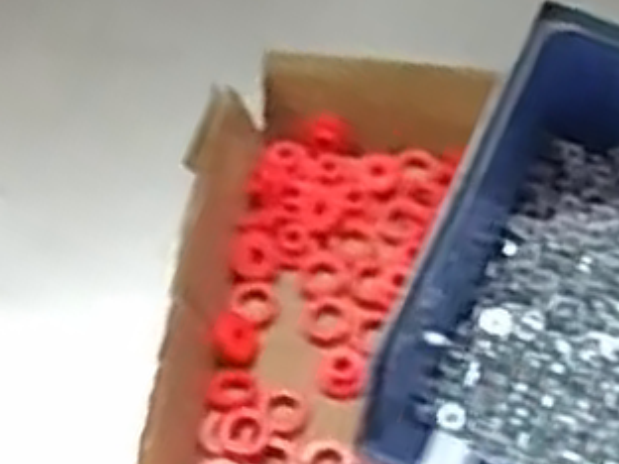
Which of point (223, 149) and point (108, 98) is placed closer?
point (223, 149)

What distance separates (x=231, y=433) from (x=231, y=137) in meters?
0.097

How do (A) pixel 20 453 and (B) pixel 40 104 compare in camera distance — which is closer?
(A) pixel 20 453

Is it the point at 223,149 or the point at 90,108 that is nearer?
the point at 223,149

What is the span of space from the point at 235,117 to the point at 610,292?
0.133 metres

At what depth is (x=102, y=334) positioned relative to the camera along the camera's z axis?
494 millimetres

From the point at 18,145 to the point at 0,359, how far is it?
0.089 metres

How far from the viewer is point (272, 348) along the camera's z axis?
17.55 inches

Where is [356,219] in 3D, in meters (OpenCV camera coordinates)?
(0.015, -0.004, 0.465)

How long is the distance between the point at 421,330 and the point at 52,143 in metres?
0.179

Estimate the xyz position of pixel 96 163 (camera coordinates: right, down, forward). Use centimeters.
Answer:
(-7.7, -2.5, 53.1)

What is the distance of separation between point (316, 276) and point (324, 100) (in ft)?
0.197

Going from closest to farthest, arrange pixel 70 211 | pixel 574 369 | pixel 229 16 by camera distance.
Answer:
pixel 574 369 < pixel 70 211 < pixel 229 16

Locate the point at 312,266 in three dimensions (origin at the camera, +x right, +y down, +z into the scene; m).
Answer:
(0.001, 0.011, 0.457)

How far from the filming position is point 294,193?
469mm

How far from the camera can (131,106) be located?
0.551 metres

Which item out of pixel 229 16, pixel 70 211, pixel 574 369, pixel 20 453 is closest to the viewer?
pixel 574 369

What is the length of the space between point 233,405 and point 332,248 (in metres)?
0.062

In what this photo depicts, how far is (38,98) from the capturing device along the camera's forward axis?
0.542m

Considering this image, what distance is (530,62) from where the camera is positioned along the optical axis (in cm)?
39.8

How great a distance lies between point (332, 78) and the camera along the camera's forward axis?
1.546 feet

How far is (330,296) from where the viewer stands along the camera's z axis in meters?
0.452

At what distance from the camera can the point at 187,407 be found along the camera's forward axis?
0.413m
